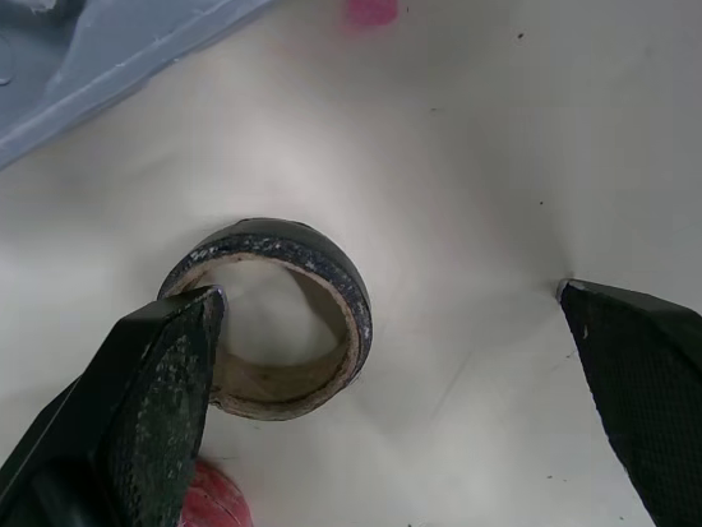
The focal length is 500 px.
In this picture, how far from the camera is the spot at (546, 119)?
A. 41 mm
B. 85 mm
B

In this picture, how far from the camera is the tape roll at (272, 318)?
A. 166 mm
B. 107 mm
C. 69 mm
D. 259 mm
B

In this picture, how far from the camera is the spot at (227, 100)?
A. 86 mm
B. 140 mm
A

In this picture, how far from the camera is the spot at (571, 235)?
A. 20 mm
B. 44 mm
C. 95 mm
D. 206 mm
C

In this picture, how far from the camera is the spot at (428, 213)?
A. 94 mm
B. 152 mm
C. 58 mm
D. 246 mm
A

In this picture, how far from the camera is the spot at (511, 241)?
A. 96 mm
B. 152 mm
A

